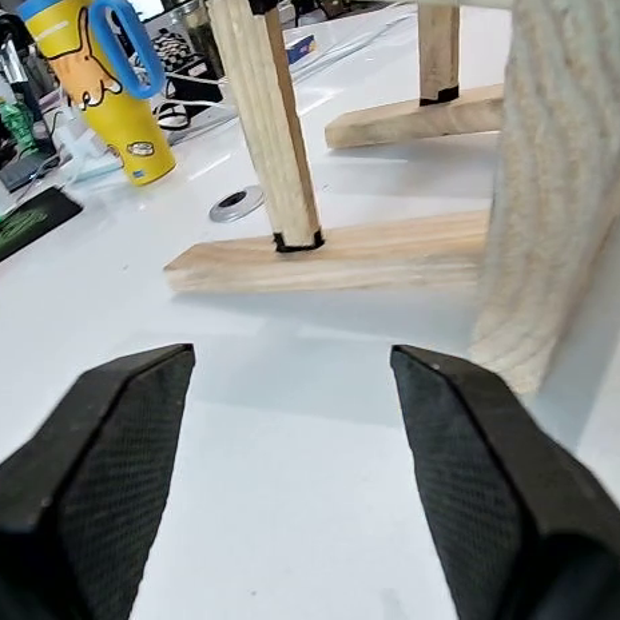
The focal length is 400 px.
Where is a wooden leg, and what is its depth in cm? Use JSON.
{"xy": [247, 38], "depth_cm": 16.6}
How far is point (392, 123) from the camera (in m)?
0.323
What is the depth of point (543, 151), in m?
0.102
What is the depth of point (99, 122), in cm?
48.7
